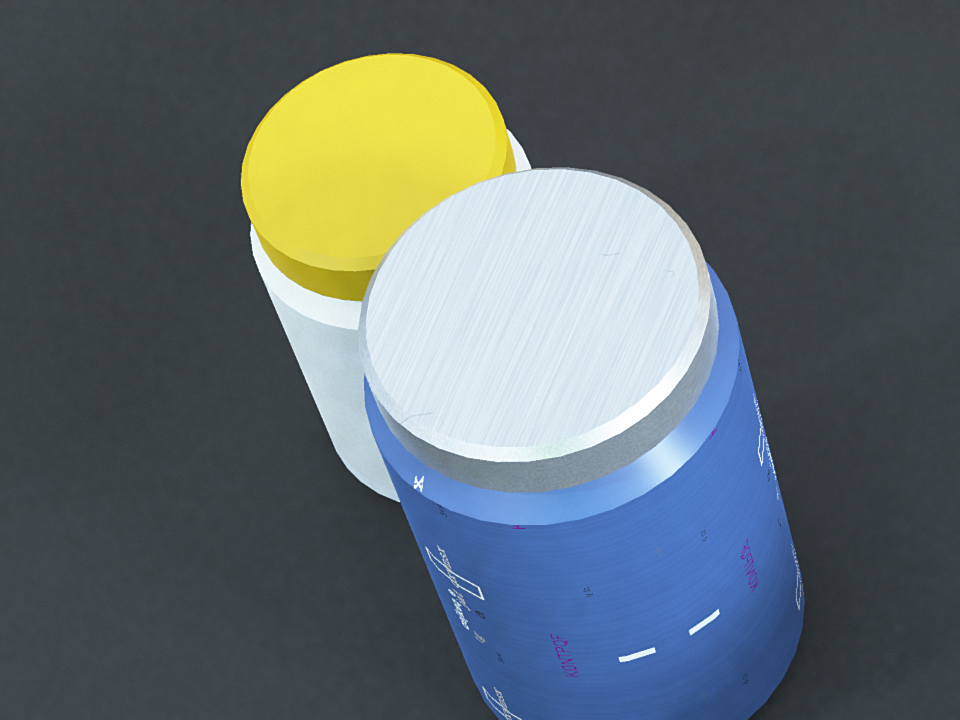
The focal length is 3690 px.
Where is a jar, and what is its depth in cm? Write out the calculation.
Pixel: (582, 452)
Edges: (401, 503), (759, 412)
Size in pixels = sqrt((759 - 401)**2 + (503 - 412)**2) = 369 px
True size ~ 7.4 cm
Distance = focal length * true size / size in pixels = 3690 * 7.4 / 369 = 74.0 cm
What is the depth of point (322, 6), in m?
0.939
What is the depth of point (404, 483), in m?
0.725
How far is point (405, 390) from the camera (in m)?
0.711
